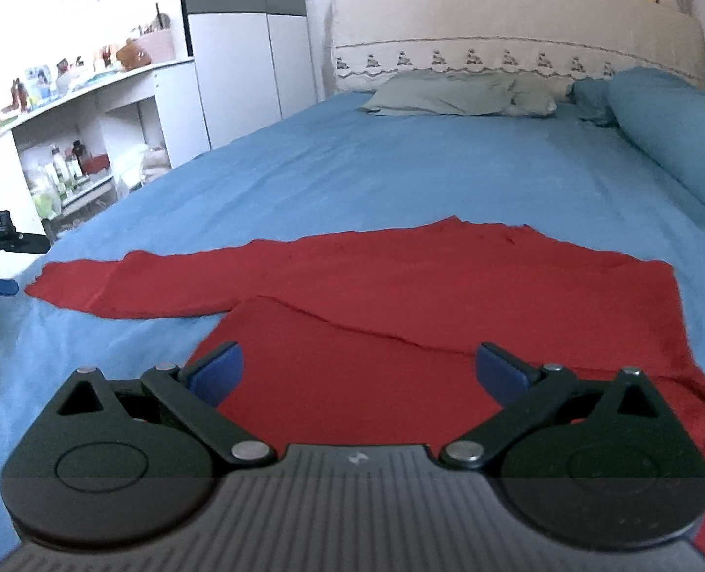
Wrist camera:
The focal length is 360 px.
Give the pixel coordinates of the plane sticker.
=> I can't tell, because I don't see any plane sticker.
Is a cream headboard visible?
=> Yes.
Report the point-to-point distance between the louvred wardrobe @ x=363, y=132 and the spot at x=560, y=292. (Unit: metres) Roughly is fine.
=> I can't find the louvred wardrobe in this picture.
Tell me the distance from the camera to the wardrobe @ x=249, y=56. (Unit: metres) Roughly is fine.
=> 1.41m.
